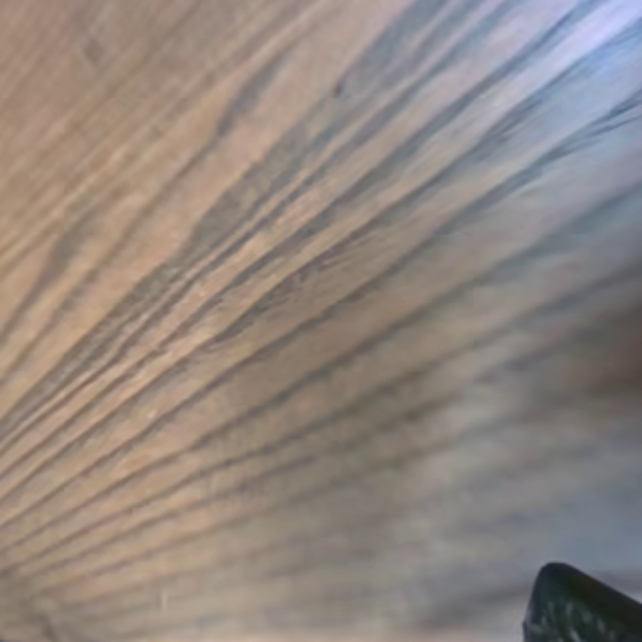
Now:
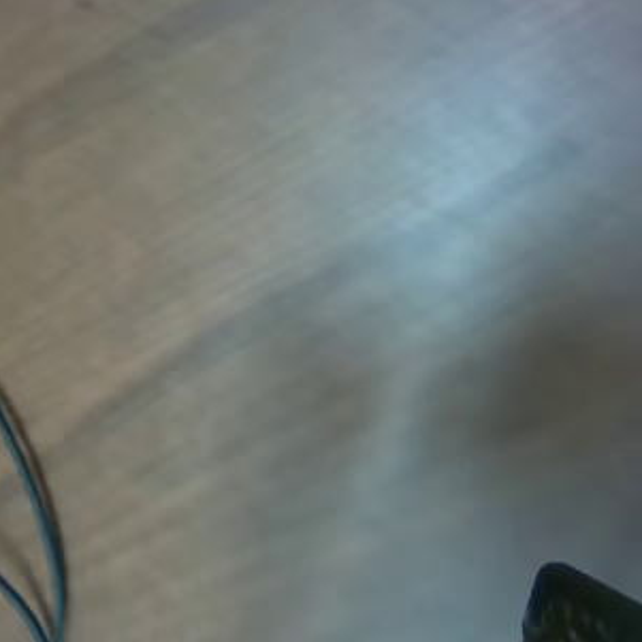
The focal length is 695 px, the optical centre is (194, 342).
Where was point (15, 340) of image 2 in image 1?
out of view
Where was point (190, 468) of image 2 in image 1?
[635, 101]
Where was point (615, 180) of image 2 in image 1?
out of view
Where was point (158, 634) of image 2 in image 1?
[532, 462]
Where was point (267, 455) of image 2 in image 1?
out of view
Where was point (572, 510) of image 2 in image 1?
out of view
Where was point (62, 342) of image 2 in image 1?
out of view
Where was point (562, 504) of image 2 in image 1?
out of view
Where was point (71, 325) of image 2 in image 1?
out of view
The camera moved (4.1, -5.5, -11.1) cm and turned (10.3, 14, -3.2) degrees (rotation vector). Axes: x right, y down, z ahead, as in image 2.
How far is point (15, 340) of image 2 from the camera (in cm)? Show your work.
Same point in image 1: out of view, so can't triangulate
Estimated depth ≈ 25.7 cm
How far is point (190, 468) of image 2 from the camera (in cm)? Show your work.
Same point in image 1: (635, 101)
Lens distortion: small
Corrected for the turn = (635, 101) rotated by (-10.3, -14, 3.2) degrees = (421, 269)
Disparity in x = 421 − 190 = 231 px
Pixels from centre = 421 − 194 = 227 px
Depth = (focal length × move right − pixels from centre × move ahead) ÷ disparity = (695 × 4.1 − 227 × (-11.1)) ÷ 231 = (2849.5 − (-2519.7)) ÷ 231 = 5369.2 ÷ 231 = 23.2 cm
